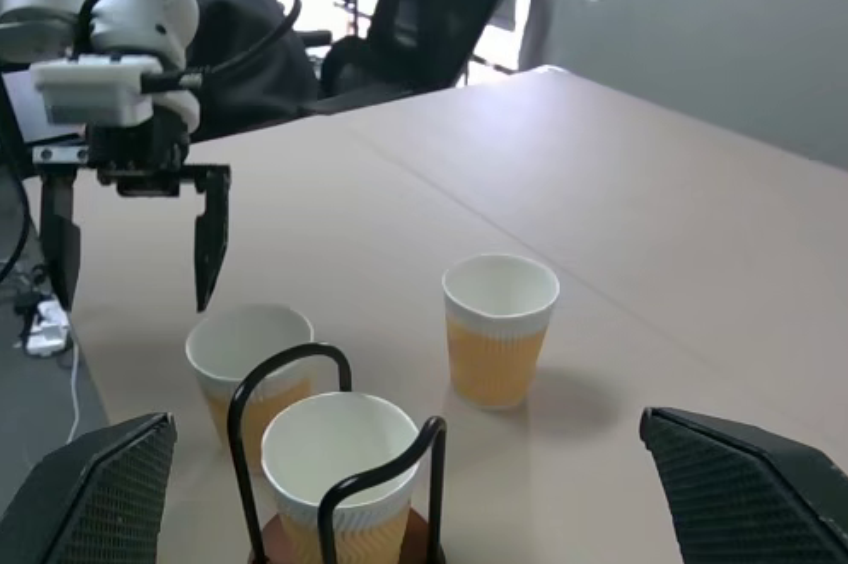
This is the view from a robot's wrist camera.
Input: What's your best estimate of how long the paper cup at (499, 295) is? Round it.
Output: 10 centimeters
Input: I'm curious how wide the paper cup at (499, 295) is. Round it.
Output: 6 centimeters
